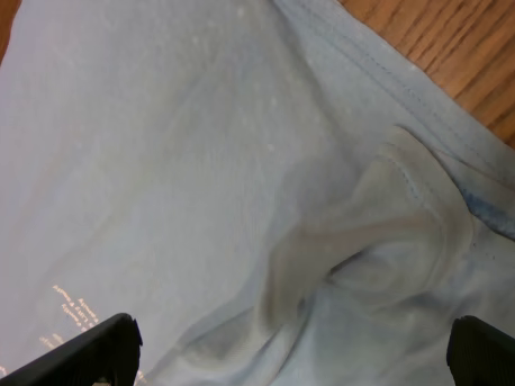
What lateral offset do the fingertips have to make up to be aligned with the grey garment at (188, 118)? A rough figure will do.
left by 6 centimeters
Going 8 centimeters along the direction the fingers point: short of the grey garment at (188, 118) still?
yep
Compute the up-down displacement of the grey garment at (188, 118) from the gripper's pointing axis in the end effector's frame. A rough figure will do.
up by 3 centimeters
